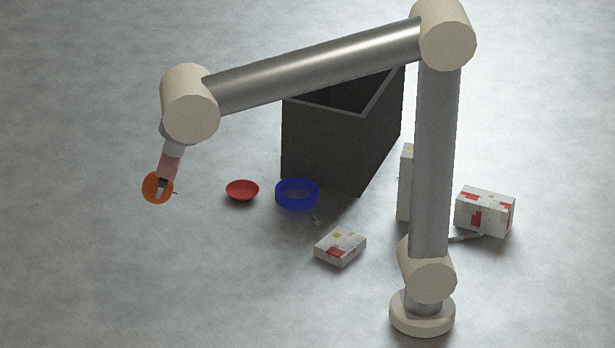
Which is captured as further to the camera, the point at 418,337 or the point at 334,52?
the point at 418,337

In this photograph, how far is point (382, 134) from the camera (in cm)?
360.6

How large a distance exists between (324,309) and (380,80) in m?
0.728

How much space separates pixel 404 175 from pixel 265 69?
2.387ft

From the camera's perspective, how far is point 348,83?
3.735 m

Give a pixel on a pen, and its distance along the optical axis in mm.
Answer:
(465, 237), 3412 mm

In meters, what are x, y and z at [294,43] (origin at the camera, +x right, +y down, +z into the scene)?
(-0.037, -0.355, 4.142)

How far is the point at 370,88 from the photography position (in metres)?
3.720

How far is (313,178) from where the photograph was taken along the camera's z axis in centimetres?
356.2

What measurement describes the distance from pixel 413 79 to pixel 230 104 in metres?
1.310

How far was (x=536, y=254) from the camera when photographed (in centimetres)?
337.9

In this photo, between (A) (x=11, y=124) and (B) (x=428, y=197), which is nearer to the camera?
(B) (x=428, y=197)

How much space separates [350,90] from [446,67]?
977mm

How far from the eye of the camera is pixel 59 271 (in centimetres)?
328.1

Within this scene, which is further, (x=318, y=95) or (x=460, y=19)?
(x=318, y=95)

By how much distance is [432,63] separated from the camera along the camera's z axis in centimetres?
277.0

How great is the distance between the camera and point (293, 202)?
3.481 m

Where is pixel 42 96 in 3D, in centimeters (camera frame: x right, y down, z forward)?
(-67.8, -19.9, 388.0)
